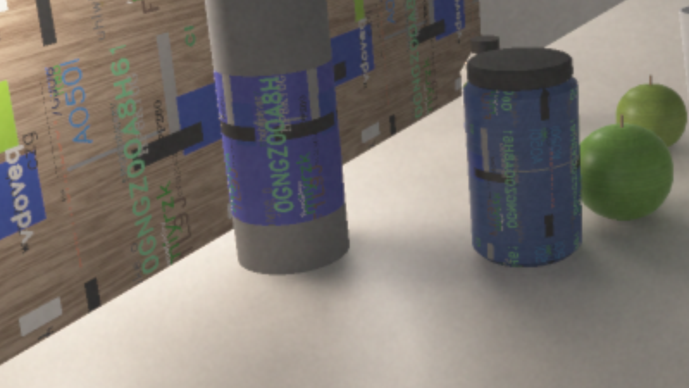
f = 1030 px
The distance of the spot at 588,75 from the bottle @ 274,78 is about 64.3 centimeters.
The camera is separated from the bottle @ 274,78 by 74.8 centimeters.
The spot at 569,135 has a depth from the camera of 73.4 centimeters.
